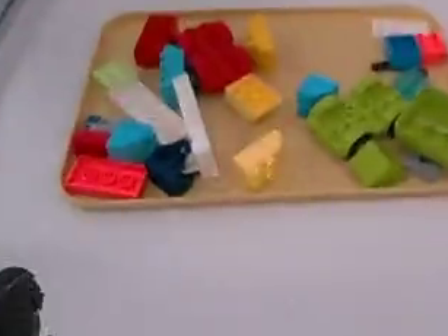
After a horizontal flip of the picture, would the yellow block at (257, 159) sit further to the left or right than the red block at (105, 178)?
left

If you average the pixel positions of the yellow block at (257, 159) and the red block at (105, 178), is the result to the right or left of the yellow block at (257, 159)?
left

